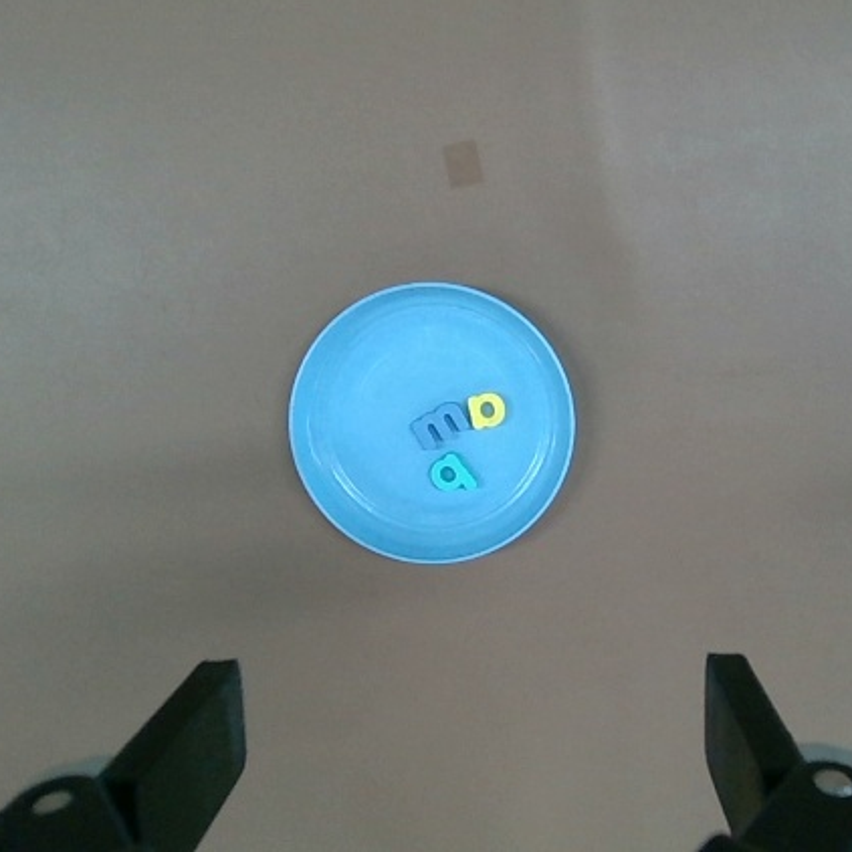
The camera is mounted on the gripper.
### How much is the width of the blue plate @ column 350, row 457?
19.9 centimeters.

